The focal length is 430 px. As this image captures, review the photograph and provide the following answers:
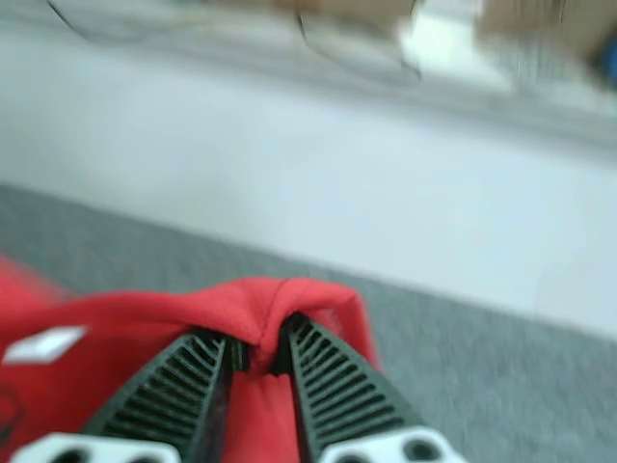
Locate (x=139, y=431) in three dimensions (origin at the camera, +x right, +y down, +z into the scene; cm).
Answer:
(-3.1, 3.5, 7.7)

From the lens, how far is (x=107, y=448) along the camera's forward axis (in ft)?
0.226

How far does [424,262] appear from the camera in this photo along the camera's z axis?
0.518 metres

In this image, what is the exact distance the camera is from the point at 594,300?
49.4 cm

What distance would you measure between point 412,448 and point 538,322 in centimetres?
51.3

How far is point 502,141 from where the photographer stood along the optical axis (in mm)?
410

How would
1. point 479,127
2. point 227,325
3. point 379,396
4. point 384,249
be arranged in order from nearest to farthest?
1. point 379,396
2. point 227,325
3. point 479,127
4. point 384,249

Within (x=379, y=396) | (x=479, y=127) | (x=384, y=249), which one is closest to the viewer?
(x=379, y=396)

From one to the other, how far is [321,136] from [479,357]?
289mm

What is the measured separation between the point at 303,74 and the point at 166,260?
26.5 cm

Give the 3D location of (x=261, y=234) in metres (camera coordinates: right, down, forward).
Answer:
(-0.068, 0.004, 0.550)

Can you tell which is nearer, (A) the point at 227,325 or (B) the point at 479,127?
(A) the point at 227,325

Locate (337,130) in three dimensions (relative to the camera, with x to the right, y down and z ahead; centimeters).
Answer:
(2.3, -10.3, 44.1)

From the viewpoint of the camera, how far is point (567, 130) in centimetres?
39.1

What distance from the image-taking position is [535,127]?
39.6 centimetres

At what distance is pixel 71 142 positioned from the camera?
52.7 centimetres

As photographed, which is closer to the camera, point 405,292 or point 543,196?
point 543,196

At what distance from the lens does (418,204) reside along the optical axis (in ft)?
1.550

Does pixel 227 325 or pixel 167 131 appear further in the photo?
pixel 167 131

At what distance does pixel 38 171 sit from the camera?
22.39 inches

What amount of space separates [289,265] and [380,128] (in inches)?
7.93

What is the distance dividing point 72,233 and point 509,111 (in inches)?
19.55

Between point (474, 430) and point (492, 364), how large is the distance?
8.4 cm
